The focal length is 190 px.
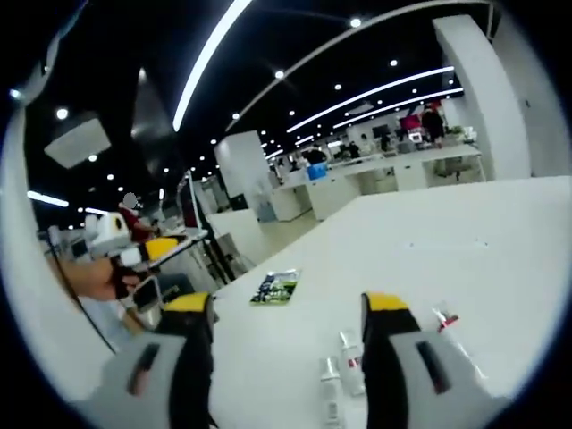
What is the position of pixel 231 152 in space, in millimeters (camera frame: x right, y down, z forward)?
(-1414, -1537, 4475)

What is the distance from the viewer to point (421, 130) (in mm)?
3343

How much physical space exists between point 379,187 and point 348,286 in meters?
4.250

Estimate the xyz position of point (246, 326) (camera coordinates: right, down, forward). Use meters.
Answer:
(-0.094, 0.261, 0.363)

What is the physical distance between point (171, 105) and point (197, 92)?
50.5 centimetres

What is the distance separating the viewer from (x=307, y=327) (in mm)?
315

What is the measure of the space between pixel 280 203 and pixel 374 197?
9.885 ft

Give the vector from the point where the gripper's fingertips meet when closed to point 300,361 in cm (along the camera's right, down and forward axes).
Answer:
(1.1, 19.1, 10.8)

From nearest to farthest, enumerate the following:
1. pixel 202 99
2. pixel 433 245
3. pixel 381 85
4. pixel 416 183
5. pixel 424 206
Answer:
pixel 433 245 < pixel 424 206 < pixel 416 183 < pixel 202 99 < pixel 381 85

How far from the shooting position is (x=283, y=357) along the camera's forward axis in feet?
0.837

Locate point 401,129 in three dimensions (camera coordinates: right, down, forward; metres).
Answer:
(2.963, -2.158, 3.837)

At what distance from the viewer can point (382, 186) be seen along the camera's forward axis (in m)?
4.070

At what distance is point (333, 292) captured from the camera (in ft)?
1.284

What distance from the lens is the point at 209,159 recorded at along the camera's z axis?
206.07 inches

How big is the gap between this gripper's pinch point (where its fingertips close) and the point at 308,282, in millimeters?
366

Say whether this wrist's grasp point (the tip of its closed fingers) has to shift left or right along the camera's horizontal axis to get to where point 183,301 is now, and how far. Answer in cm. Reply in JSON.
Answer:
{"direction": "left", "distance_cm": 7.3}

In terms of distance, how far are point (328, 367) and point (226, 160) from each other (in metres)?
5.059

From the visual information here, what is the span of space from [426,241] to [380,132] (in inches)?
215.41

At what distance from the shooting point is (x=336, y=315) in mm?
317

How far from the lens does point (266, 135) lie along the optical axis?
18.245ft

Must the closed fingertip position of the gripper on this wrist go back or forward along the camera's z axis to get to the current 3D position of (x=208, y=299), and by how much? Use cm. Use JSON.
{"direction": "back", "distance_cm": 3.0}

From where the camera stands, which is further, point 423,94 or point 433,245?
point 423,94

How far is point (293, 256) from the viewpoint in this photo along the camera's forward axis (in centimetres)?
65.5

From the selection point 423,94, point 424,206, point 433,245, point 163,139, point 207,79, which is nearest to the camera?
point 433,245

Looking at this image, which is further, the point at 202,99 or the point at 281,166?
the point at 281,166

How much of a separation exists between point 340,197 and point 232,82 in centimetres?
265.3
